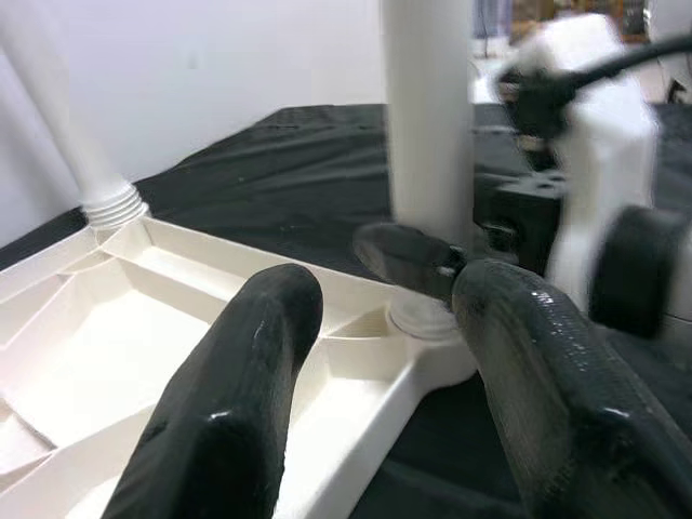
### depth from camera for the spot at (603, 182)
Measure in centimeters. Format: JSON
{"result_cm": 14.6}

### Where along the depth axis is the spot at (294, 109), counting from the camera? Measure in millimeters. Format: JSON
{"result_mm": 843}

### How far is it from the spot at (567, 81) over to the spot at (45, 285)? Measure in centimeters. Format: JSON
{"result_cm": 39.8}

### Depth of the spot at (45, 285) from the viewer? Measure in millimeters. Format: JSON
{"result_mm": 360}

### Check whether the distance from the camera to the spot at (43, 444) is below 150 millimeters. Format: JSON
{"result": false}

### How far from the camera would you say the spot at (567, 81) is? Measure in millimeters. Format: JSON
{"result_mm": 138}

